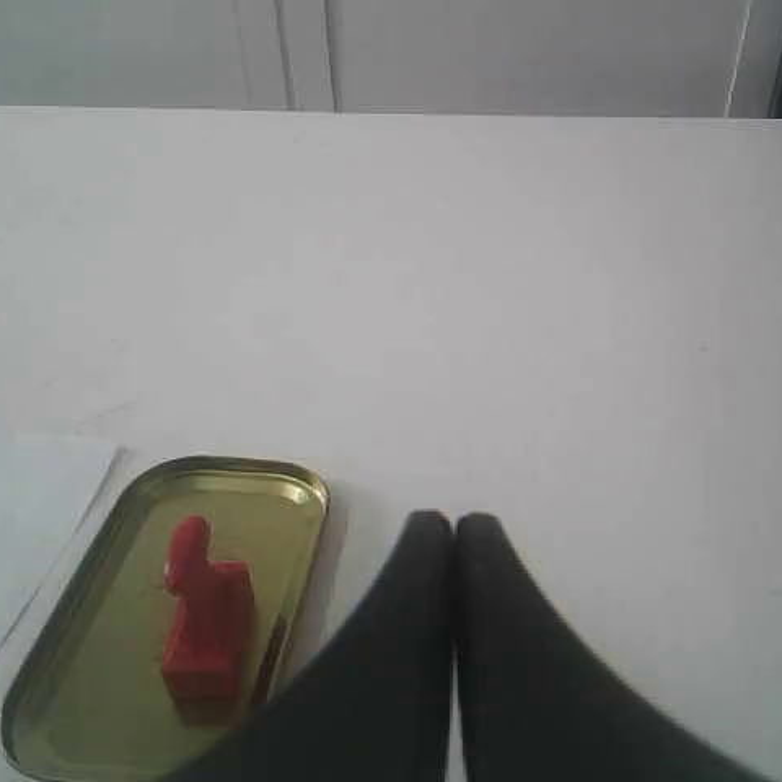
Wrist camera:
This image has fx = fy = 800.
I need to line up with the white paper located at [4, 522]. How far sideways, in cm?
18.4 cm left
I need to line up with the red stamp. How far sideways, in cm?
8.4 cm left
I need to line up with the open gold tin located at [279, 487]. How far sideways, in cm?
7.2 cm left
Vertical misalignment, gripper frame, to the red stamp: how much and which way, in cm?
10.7 cm down
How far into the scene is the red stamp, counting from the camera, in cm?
27.8 cm
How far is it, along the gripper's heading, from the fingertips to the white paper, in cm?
19.3 cm
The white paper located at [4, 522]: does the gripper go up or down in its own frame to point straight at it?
down
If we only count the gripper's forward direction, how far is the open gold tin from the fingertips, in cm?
20.7 cm
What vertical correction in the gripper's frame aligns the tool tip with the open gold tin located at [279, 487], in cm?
10.2 cm down
